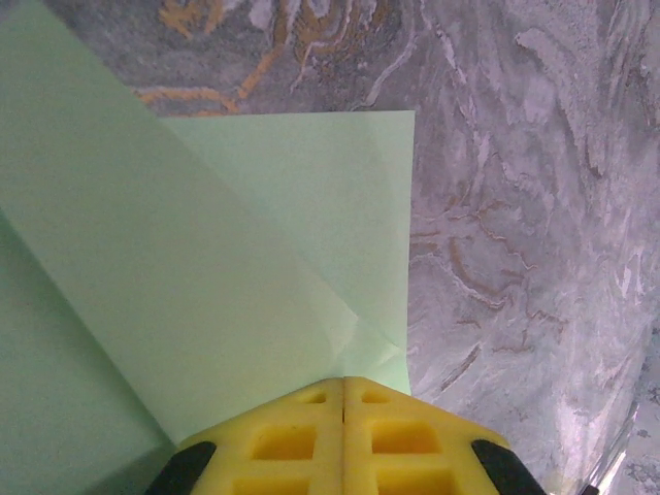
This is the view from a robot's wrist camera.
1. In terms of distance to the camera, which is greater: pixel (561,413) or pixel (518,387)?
pixel (561,413)
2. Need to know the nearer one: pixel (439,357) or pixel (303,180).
pixel (303,180)
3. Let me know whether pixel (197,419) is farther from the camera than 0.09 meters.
No.
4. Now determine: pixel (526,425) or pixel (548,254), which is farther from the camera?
pixel (526,425)
